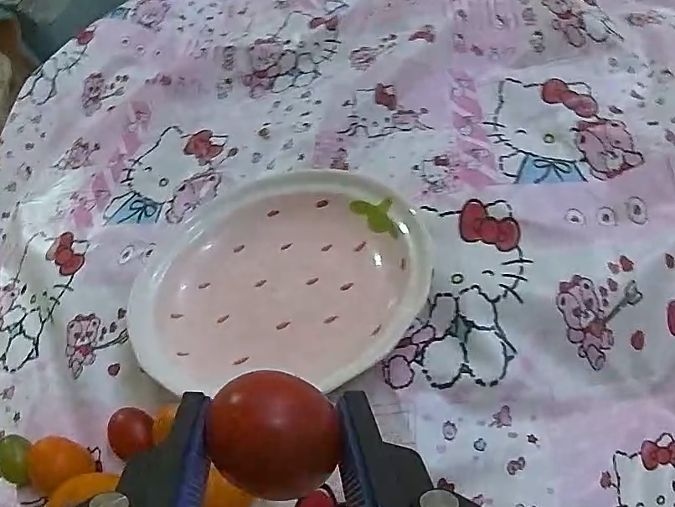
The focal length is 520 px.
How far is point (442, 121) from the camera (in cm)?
39.6
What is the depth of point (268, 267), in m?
0.36
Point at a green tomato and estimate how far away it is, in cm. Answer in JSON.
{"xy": [12, 447], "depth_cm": 29.1}
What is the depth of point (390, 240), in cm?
33.2
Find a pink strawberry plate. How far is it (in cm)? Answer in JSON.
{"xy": [301, 274], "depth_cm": 35.1}
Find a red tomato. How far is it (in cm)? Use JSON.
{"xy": [274, 437], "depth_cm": 9.5}
